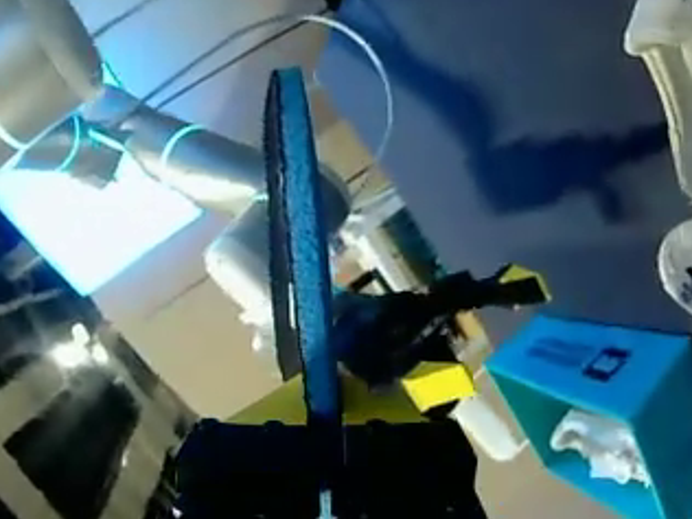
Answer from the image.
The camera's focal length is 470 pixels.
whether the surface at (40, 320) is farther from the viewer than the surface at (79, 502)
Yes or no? yes
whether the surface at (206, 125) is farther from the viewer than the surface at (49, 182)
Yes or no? yes
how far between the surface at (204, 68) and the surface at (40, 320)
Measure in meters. I'd say 4.86 m.
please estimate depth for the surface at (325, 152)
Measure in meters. Around 2.26 m.
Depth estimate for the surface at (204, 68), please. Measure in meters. Roughly 2.01 m.
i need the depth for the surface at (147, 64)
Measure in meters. 1.95 m from the camera.
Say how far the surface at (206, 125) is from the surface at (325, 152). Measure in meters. About 0.60 m.
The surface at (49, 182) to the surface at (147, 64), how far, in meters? It comes to 0.87 m.
